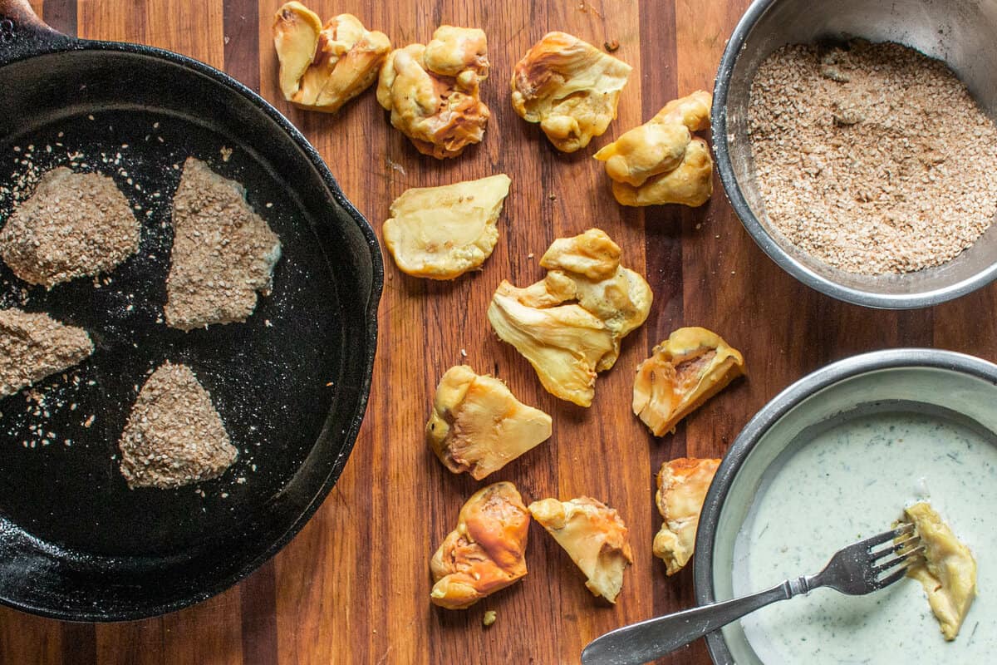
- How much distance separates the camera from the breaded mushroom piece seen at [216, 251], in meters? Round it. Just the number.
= 0.65
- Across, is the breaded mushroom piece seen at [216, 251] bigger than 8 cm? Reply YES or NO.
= NO.
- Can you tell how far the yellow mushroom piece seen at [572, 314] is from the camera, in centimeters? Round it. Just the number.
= 66
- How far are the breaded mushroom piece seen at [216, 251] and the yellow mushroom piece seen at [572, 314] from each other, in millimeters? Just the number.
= 174
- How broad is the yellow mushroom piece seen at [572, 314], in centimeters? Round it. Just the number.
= 7
